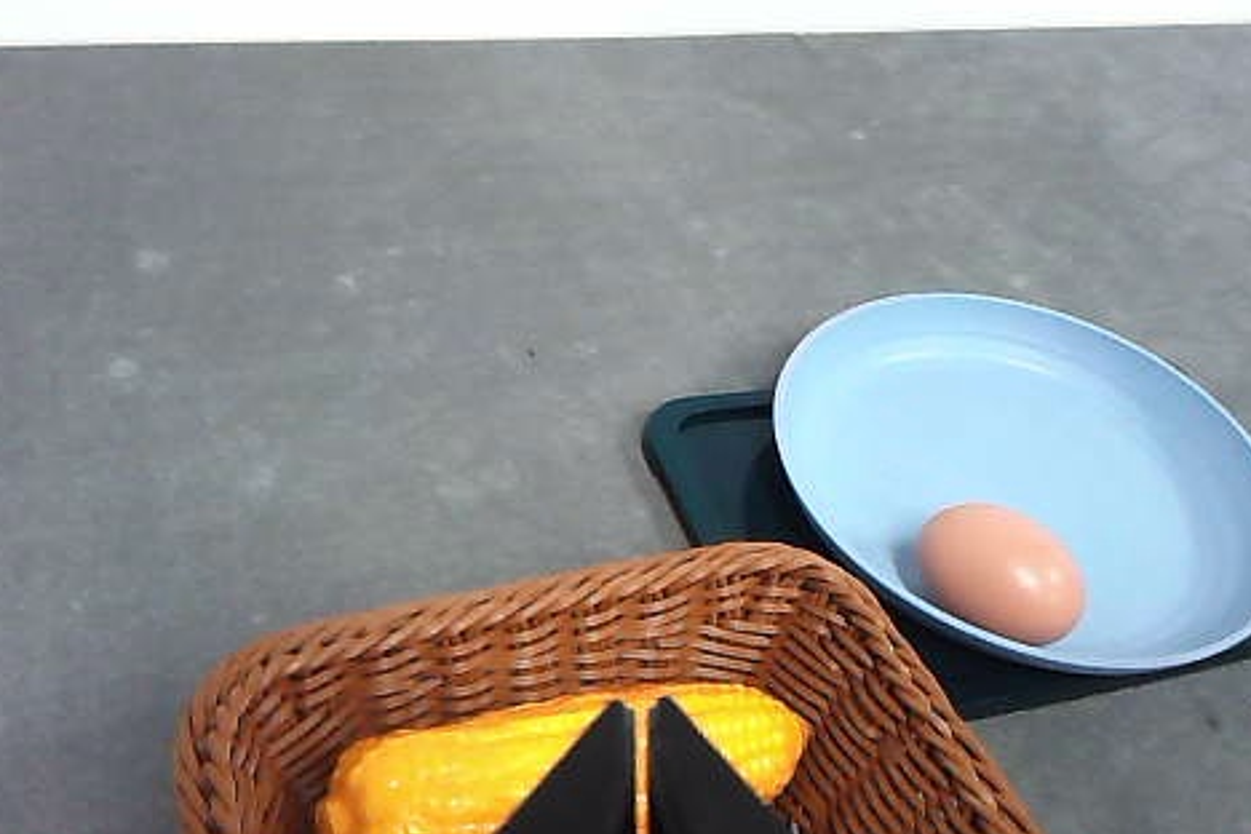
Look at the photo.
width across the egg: 61 mm
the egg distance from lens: 424 mm
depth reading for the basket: 334 mm
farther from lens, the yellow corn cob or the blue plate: the blue plate
